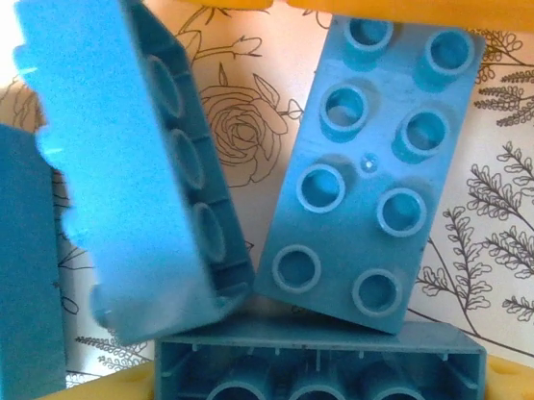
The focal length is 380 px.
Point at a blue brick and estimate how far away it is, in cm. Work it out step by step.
Location: (270, 384)
Opposite edges: (157, 380), (484, 380)
Size in the image = 484 − 157 = 327 px
Physical size ≈ 6.2 cm
Depth = focal length × physical size / size in the image = 380 × 6.2 / 327 = 7.2 cm
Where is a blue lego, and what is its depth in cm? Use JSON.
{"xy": [127, 138], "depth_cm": 5.9}
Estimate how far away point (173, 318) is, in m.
0.061
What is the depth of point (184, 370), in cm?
7.6
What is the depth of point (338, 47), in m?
0.077
